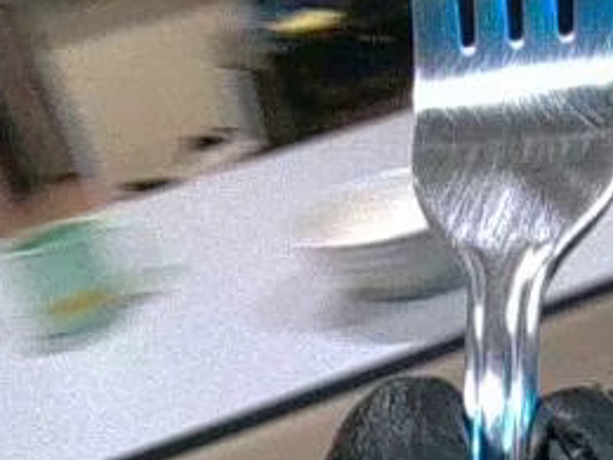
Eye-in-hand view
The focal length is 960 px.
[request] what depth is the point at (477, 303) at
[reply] 113 millimetres
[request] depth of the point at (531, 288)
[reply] 112 millimetres
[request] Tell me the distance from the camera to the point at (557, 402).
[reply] 89 millimetres
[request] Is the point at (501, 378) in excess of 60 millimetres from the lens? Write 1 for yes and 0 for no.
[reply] 1
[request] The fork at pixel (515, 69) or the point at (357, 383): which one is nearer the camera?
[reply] the fork at pixel (515, 69)
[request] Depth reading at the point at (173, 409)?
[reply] 607 millimetres
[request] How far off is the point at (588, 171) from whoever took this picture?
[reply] 113 millimetres
